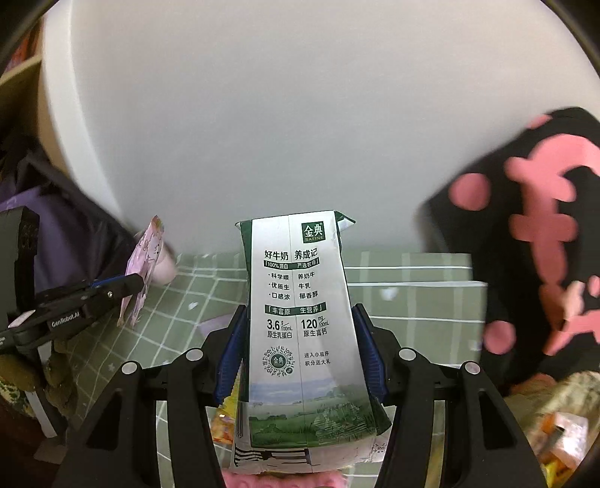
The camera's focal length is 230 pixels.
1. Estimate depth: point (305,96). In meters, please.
About 0.18m.
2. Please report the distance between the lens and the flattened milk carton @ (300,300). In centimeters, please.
About 11cm.
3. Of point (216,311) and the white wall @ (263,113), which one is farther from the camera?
Point (216,311).
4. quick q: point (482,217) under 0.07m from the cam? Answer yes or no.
No.
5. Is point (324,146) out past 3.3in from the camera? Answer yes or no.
Yes.
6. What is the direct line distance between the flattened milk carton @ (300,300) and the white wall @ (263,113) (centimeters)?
About 18cm.
